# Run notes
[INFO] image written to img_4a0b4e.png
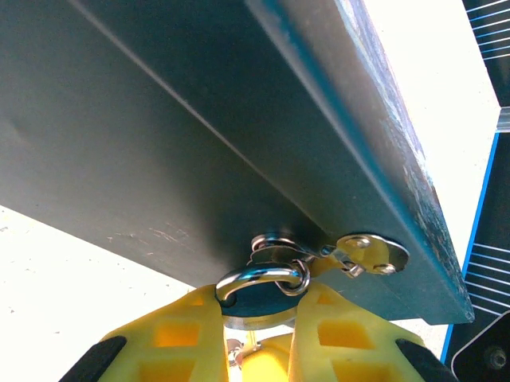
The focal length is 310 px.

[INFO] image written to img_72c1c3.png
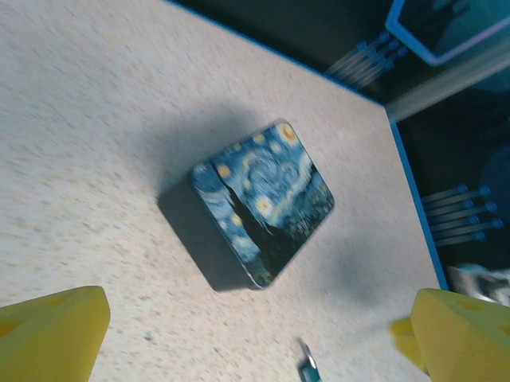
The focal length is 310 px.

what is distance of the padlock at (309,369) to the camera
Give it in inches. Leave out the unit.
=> 14.6
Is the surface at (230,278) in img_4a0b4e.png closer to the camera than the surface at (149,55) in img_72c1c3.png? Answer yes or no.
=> yes
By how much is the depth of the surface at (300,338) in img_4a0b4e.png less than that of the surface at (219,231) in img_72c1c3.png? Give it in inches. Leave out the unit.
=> 8.1
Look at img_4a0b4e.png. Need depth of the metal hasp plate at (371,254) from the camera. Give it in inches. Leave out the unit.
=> 2.8
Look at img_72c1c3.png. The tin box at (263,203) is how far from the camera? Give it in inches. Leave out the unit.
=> 12.3
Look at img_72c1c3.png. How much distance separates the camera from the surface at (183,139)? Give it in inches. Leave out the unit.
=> 14.5
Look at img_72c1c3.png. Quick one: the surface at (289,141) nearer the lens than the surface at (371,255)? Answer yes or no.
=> yes
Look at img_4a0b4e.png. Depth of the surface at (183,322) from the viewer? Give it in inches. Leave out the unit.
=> 2.7
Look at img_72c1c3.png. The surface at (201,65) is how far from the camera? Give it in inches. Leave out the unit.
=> 16.9
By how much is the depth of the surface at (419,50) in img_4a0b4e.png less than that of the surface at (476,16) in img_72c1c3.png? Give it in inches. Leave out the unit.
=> 9.9
